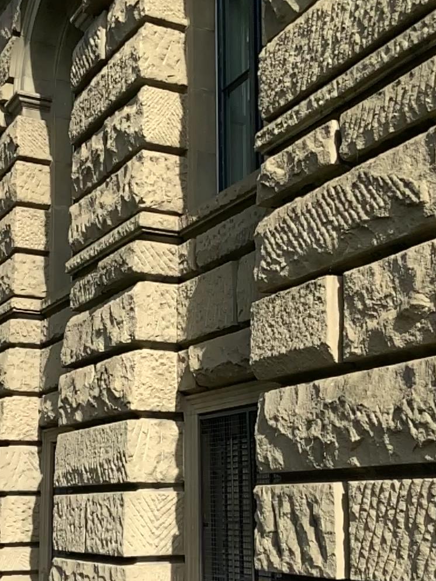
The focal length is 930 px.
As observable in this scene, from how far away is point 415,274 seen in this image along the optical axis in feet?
13.6

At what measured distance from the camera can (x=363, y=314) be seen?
4.39 metres

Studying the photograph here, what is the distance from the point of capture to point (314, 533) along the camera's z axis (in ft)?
14.8

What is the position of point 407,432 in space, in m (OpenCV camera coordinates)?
(0.81, 0.61, 3.99)

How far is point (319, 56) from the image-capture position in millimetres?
4985

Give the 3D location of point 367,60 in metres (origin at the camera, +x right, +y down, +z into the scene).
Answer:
(0.73, -1.13, 4.66)

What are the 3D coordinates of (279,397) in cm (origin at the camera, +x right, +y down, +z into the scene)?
(32, 56, 485)

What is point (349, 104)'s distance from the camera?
15.5 feet

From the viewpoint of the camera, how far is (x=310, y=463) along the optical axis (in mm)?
4574

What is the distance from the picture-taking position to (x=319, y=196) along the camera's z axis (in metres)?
4.80

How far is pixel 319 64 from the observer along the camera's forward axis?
16.3 ft

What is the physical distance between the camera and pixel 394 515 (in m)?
4.05
